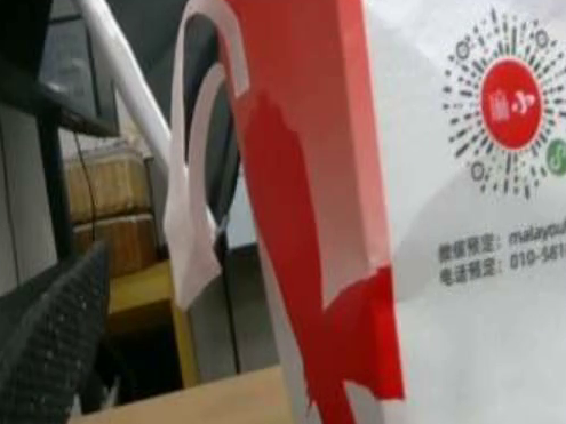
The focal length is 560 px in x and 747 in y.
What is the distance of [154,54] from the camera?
1.048 m

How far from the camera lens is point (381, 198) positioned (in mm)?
183

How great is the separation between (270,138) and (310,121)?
0.048 metres

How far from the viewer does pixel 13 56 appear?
1.018m

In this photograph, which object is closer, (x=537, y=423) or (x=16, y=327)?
(x=16, y=327)

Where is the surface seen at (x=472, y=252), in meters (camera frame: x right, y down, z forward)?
(0.066, 0.011, 0.192)

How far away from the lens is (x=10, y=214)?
112.7cm

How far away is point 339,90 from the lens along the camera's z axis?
0.607ft

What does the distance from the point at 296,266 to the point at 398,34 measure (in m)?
0.097

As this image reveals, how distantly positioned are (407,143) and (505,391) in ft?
0.252

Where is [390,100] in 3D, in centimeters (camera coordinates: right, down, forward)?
(3.5, -2.7, 18.3)

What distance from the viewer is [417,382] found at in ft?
0.624

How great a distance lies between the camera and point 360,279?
0.629ft

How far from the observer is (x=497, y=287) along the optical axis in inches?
7.65

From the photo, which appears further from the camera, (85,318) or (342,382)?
(342,382)

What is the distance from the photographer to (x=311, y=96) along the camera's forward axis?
20.6 centimetres

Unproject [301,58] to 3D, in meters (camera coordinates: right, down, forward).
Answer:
(0.007, -0.043, 0.209)

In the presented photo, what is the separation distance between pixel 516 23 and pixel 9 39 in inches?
39.63

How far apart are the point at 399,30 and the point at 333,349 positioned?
9.8 cm

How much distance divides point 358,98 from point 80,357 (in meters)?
0.108

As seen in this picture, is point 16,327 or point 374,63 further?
point 374,63
